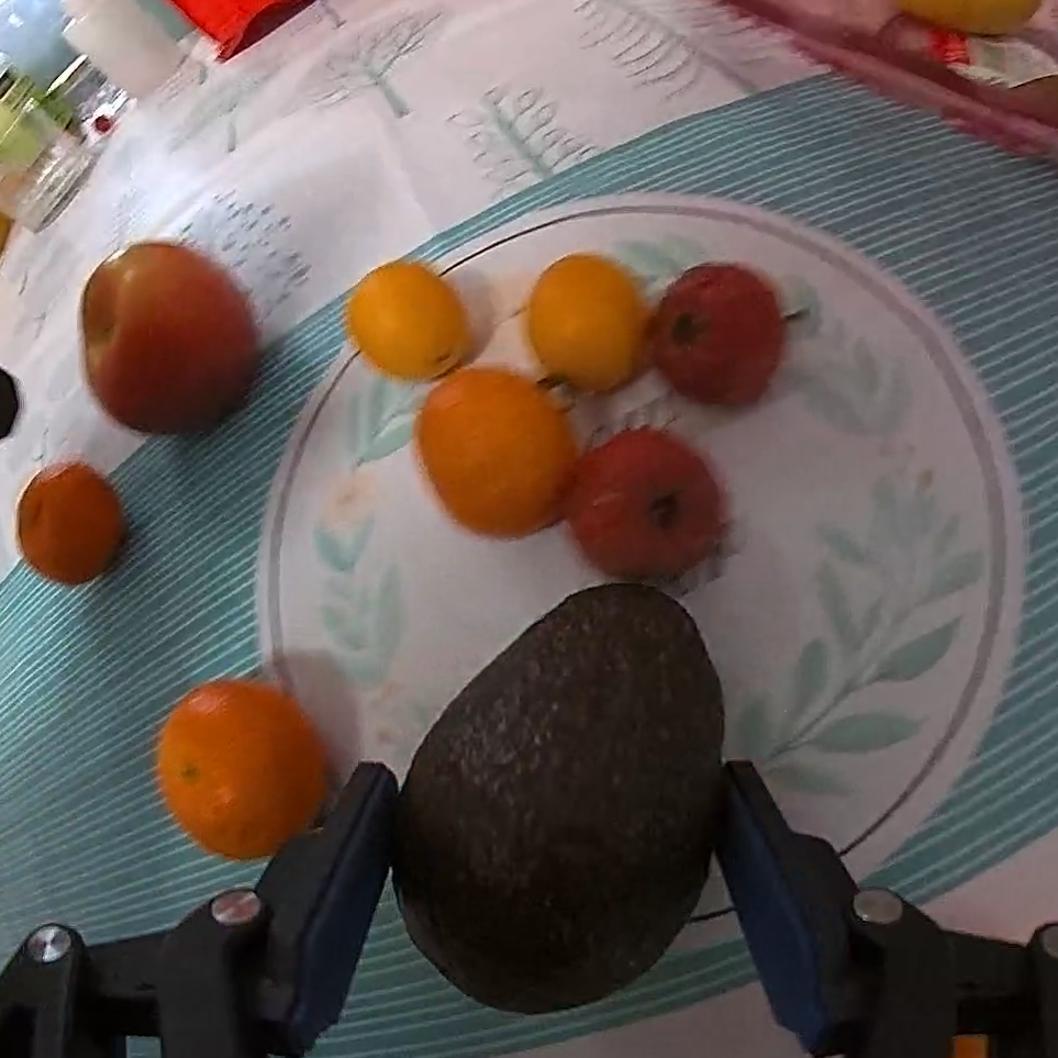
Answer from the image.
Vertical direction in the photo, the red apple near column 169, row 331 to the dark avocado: down.
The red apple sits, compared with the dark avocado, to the left in the photo.
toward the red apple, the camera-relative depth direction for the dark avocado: farther
